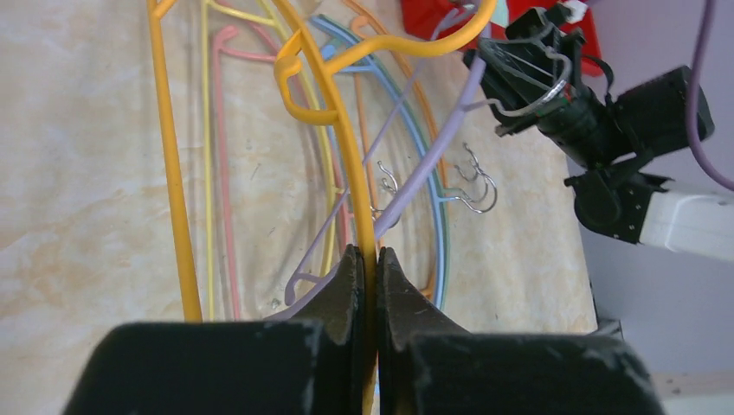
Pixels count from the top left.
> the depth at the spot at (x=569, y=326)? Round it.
61 centimeters.
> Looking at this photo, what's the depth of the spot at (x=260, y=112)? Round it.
35 centimeters.
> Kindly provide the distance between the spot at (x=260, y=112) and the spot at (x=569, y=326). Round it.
58 centimeters.
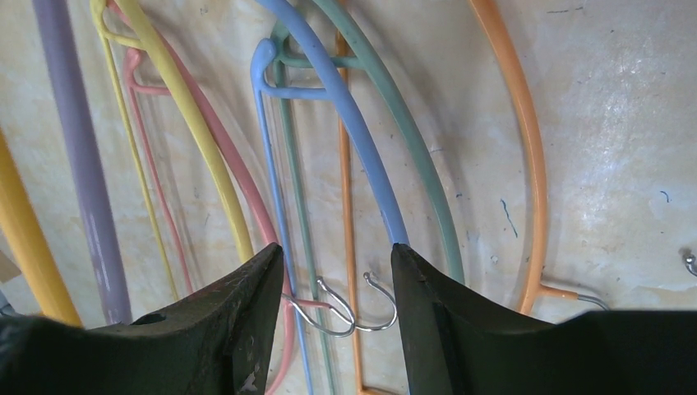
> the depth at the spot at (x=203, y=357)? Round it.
6 centimeters.
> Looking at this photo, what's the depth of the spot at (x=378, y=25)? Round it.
17 centimeters.
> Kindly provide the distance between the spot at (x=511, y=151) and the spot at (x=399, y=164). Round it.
6 centimeters.
